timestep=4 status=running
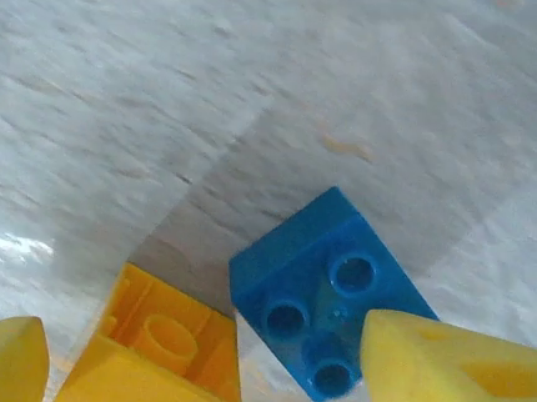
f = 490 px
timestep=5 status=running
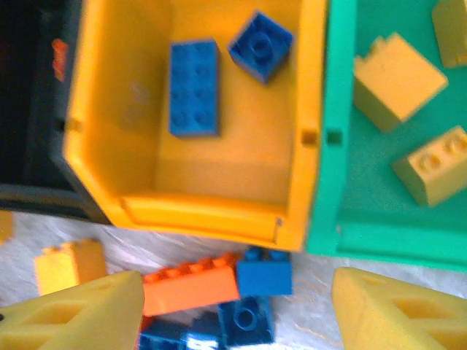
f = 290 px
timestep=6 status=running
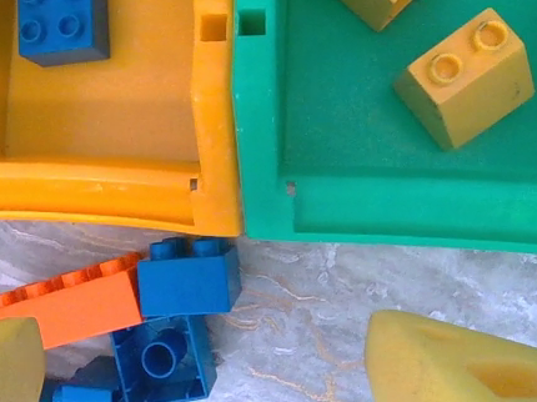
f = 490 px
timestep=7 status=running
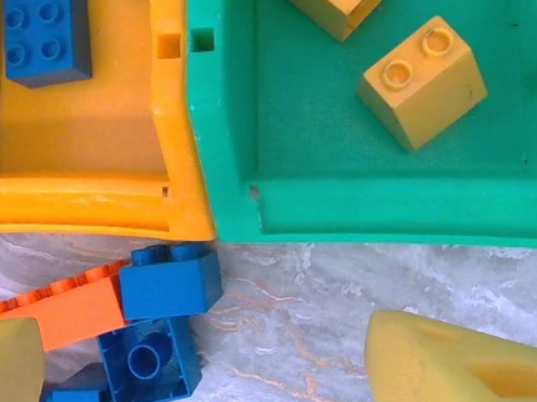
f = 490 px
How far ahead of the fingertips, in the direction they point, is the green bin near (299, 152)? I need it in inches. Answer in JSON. {"result_in": 4.2}
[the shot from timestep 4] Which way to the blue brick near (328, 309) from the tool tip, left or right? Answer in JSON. {"result": "right"}
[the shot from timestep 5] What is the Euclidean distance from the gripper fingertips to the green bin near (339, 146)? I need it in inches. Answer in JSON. {"result_in": 2.6}
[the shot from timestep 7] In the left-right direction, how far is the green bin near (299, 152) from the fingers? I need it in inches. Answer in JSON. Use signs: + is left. {"left_in": -1.5}
